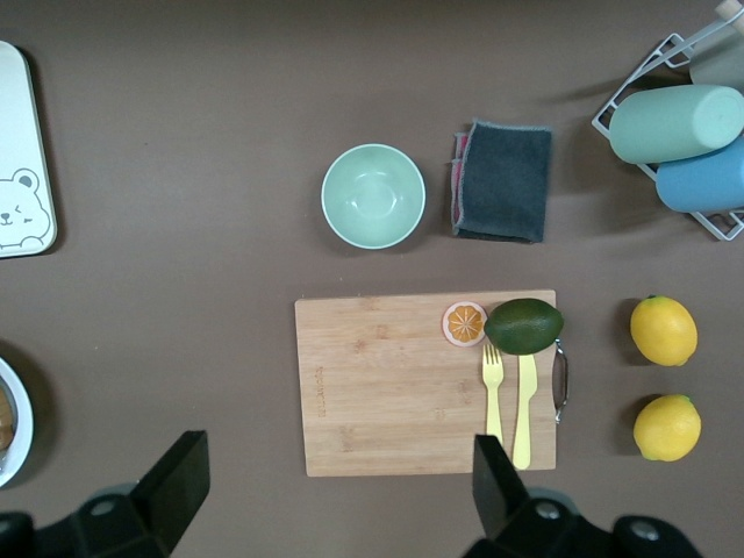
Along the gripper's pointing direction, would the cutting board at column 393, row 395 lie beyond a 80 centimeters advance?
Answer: No
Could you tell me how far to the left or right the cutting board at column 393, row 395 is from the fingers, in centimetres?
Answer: Right: 3.9 centimeters
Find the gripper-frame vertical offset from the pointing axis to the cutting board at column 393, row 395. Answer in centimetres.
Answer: Down: 13.7 centimeters
